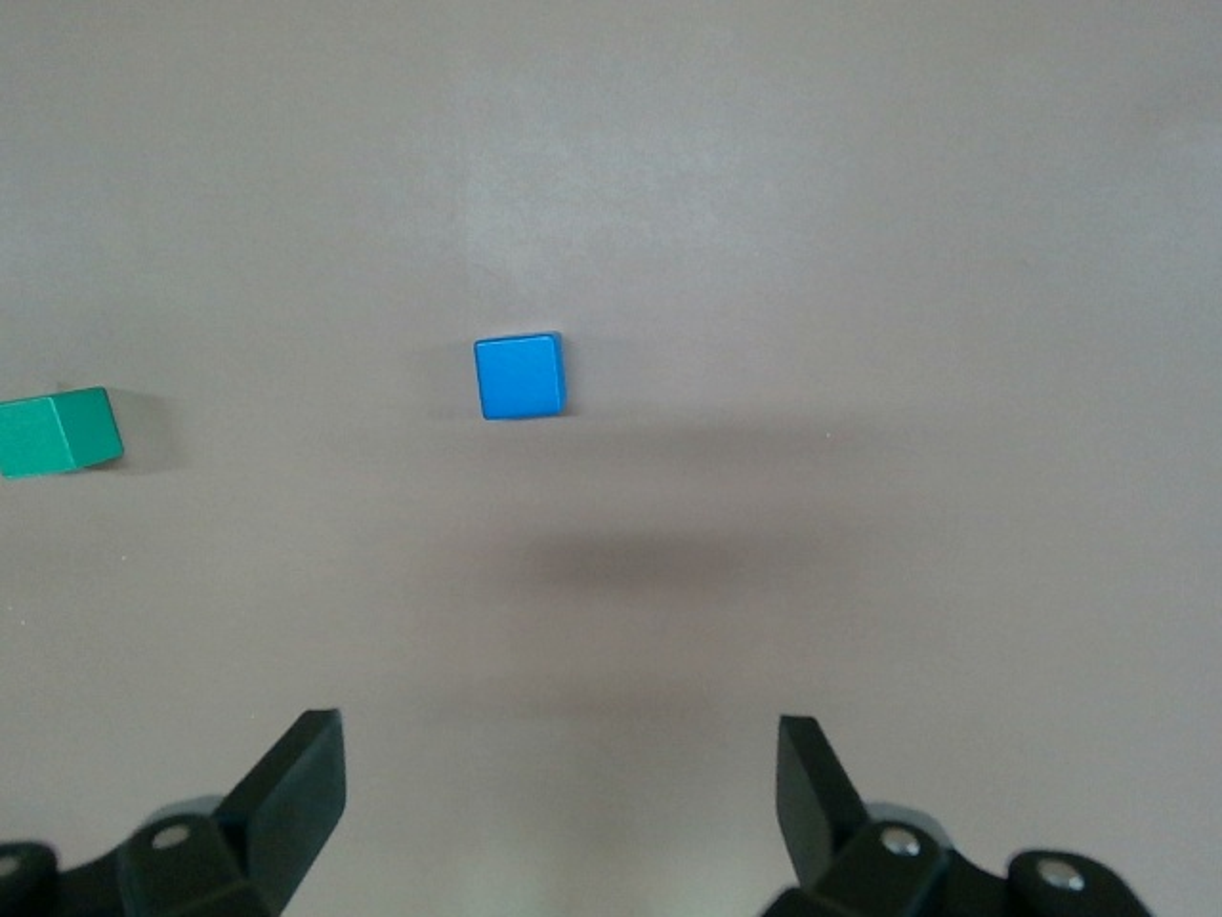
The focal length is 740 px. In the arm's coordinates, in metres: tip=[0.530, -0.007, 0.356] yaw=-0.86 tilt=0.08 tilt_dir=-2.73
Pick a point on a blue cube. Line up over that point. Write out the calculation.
Blue cube: pixel (520, 371)
Going straight down, the gripper lands at: (607, 449)
Offset right in the image ≈ -0.052 m
Offset up in the image ≈ 0.058 m
Image right, in the arm's axes = (cos(yaw), sin(yaw)) = (cos(-0.86), sin(-0.86)) = (0.652, -0.758)
Image up, in the arm's axes = (-sin(yaw), cos(yaw)) = (0.758, 0.652)
Move = offset right * image right + offset up * image up = -0.052 * (0.652, -0.758) + 0.058 * (0.758, 0.652) = (0.010, 0.077) m
New position = tip + move = (0.530, -0.007) + (0.010, 0.077) = (0.540, 0.070) m
Length of the move = sqrt(0.010^2 + 0.077^2) = 0.078 m
Lined up to begin with (within 0.02 m)? 0.078 >= 0.02, so no
